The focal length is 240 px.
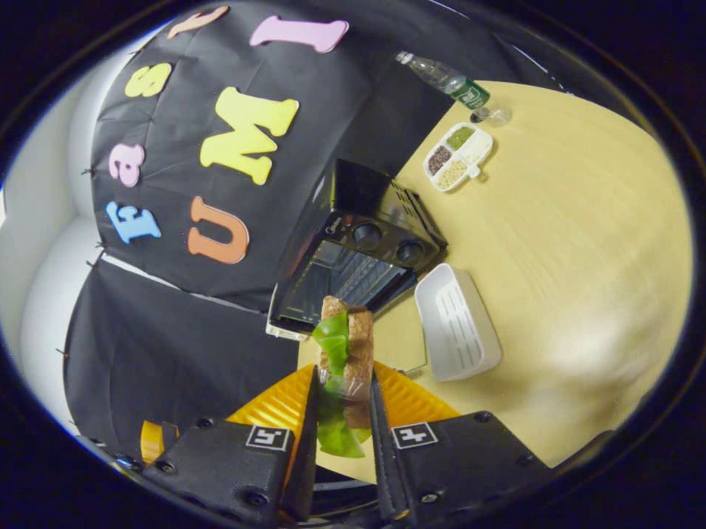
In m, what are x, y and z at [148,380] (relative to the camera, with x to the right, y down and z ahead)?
(-1.105, 0.730, 0.767)

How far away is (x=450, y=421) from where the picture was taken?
0.208ft

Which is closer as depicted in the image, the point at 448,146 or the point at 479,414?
the point at 479,414

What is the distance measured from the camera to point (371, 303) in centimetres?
45.7

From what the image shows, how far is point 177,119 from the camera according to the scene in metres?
0.495

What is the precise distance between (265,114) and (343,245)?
58.7cm

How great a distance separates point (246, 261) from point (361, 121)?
0.818 metres

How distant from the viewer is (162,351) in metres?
0.947

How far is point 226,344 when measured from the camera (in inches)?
41.78

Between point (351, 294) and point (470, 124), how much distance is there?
1.723 ft

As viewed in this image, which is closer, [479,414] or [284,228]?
[479,414]

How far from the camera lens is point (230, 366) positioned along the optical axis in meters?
1.063

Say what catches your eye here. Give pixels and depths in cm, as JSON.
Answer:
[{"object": "sandwich", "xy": [349, 353], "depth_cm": 12.0}, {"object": "oven", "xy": [361, 267], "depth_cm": 54.5}]

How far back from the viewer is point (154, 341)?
3.114 ft

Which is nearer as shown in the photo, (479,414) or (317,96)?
(479,414)

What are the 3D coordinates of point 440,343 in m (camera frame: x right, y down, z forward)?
(0.119, 0.118, 0.287)

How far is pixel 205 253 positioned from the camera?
3.127ft

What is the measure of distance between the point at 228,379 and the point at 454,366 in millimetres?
1293
